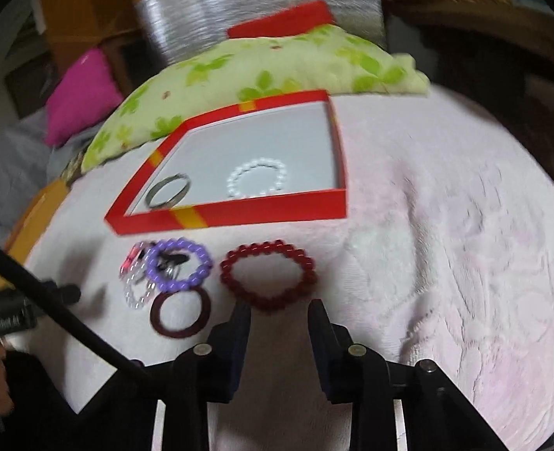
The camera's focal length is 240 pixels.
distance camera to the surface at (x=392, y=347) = 4.5 inches.
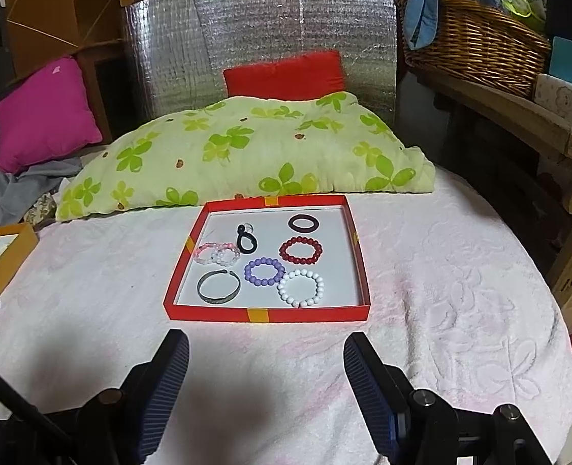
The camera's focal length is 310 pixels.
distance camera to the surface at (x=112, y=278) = 18.4 inches.
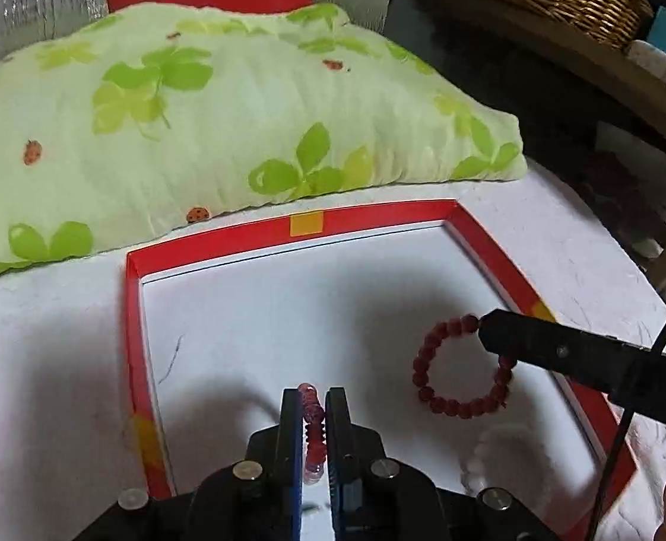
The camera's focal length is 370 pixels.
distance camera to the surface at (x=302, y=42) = 13.1 inches.
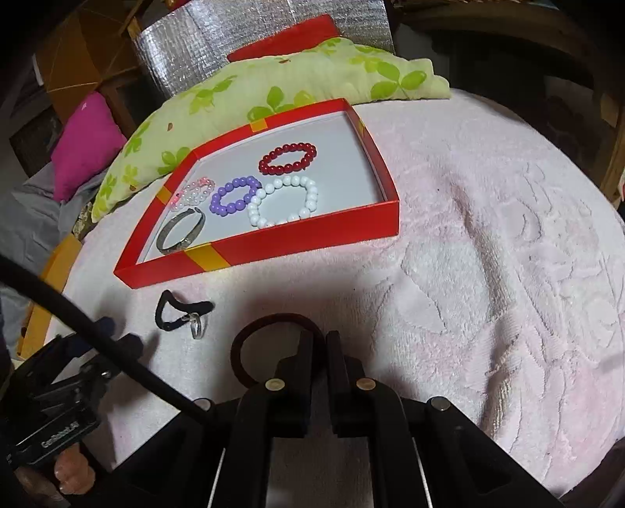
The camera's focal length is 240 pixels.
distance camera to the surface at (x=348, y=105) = 10.3 inches.
